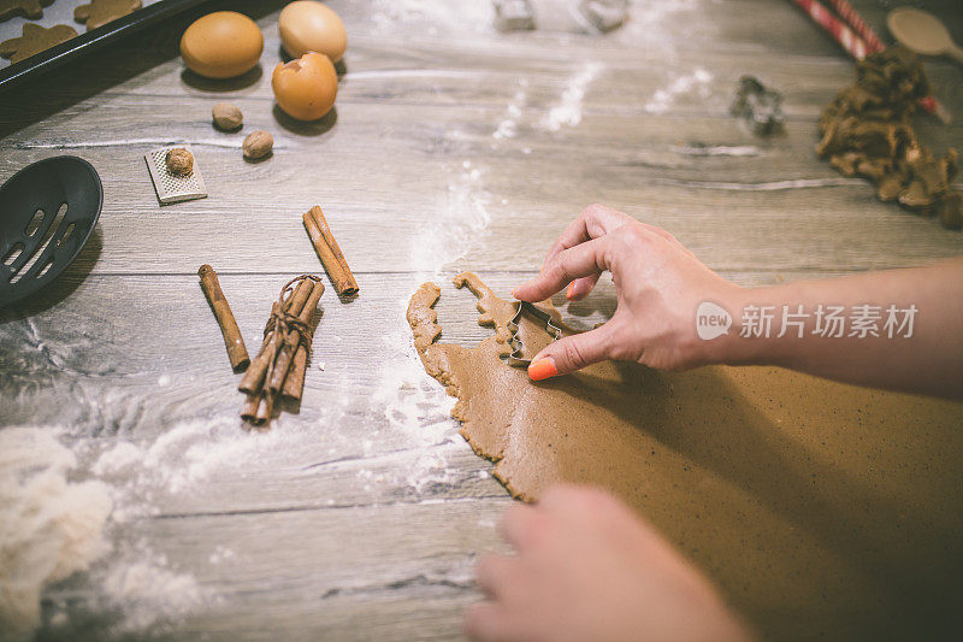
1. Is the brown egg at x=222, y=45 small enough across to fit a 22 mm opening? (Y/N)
N
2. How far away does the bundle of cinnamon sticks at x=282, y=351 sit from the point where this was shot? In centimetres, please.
The depth is 33.3 cm.
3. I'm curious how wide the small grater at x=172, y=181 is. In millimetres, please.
About 37 mm.
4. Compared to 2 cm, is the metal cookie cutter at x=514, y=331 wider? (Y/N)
Y
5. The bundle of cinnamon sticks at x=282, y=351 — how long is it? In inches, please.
Looks like 3.4 in.
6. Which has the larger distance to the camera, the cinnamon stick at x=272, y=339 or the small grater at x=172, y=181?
The small grater is the more distant one.
